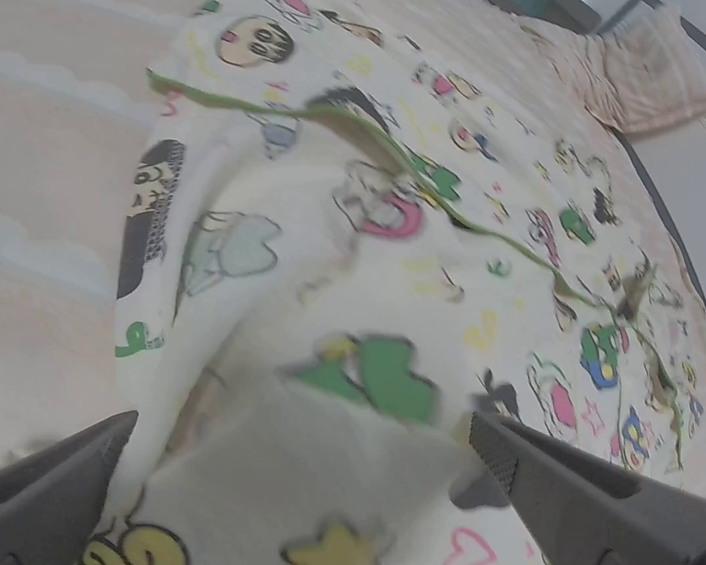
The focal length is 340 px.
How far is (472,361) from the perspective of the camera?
15.0 cm

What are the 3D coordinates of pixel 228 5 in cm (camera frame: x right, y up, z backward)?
(-7.5, 17.5, -16.6)

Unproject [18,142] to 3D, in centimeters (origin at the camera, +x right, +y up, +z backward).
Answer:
(-12.3, 5.0, -8.4)

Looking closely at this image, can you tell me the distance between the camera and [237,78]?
0.460ft

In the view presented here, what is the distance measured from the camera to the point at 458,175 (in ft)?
0.674

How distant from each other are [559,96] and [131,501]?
805mm

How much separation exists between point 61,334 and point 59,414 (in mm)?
22

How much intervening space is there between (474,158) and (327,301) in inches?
6.83

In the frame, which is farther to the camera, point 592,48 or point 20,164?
point 592,48

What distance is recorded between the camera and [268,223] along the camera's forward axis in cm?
11.8

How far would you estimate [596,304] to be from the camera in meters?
0.233

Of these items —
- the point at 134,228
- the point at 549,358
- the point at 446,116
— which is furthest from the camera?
the point at 446,116

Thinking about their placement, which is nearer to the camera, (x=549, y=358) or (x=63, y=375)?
(x=63, y=375)

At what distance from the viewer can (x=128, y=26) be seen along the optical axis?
129mm

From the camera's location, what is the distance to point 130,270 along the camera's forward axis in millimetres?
87

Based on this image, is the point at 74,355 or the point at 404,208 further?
the point at 404,208

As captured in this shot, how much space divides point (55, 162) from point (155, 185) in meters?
0.041

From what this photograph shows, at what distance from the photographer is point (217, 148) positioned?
0.122m

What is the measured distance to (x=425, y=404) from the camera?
5.06 inches

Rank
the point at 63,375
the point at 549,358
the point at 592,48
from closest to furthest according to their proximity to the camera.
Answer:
1. the point at 63,375
2. the point at 549,358
3. the point at 592,48

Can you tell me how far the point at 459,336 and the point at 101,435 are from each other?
5.40 inches

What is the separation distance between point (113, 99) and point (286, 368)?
0.131 meters

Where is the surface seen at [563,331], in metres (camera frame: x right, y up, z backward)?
(0.133, -0.032, -0.200)
